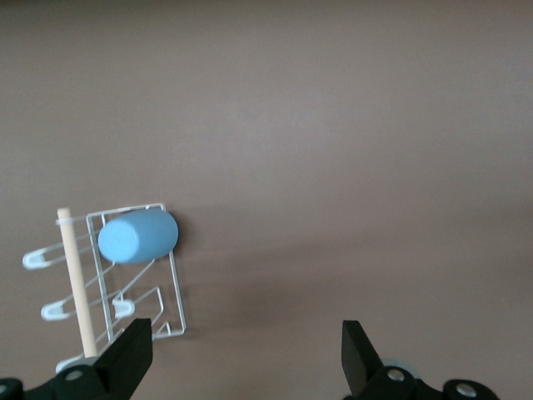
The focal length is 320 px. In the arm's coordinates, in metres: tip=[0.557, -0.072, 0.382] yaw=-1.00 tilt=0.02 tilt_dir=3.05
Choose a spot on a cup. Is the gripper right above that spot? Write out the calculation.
Cup: pixel (137, 237)
Spot straight below the gripper: (265, 217)
Error right in the image ~ -0.155 m
Error up in the image ~ 0.000 m
Image right, in the arm's axes = (cos(yaw), sin(yaw)) = (cos(-1.00), sin(-1.00)) = (0.540, -0.841)
Image up, in the arm's axes = (-sin(yaw), cos(yaw)) = (0.841, 0.540)
Move = error right * image right + error up * image up = -0.155 * (0.540, -0.841) + 0.000 * (0.841, 0.540) = (-0.084, 0.130) m
Goal = tip + move = (0.557, -0.072) + (-0.084, 0.130) = (0.473, 0.058) m
Length of the move = sqrt((-0.084)**2 + 0.130**2) = 0.155 m
Lined up (within 0.02 m)? 0.155 >= 0.02, so no
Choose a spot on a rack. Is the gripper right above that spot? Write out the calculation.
Rack: pixel (174, 292)
Spot straight below the gripper: (265, 217)
Error right in the image ~ -0.161 m
Error up in the image ~ -0.128 m
Image right, in the arm's axes = (cos(yaw), sin(yaw)) = (cos(-1.00), sin(-1.00)) = (0.540, -0.841)
Image up, in the arm's axes = (-sin(yaw), cos(yaw)) = (0.841, 0.540)
Move = error right * image right + error up * image up = -0.161 * (0.540, -0.841) + (-0.128) * (0.841, 0.540) = (-0.195, 0.066) m
Goal = tip + move = (0.557, -0.072) + (-0.195, 0.066) = (0.362, -0.006) m
Length of the move = sqrt((-0.195)**2 + 0.066**2) = 0.206 m
Lined up (within 0.02 m)? 0.206 >= 0.02, so no
